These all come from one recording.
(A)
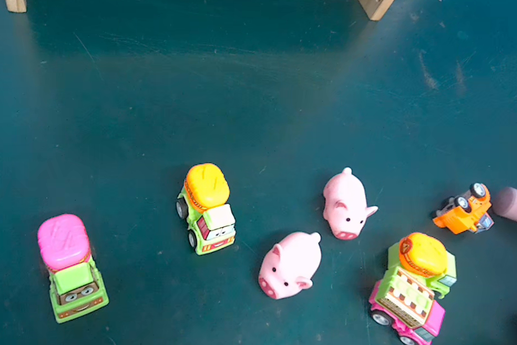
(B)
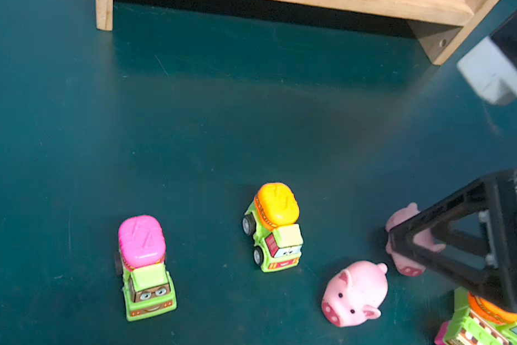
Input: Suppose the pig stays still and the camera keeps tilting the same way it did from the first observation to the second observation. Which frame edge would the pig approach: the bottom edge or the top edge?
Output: the bottom edge
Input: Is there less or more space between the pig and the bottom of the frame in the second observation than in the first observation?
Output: less
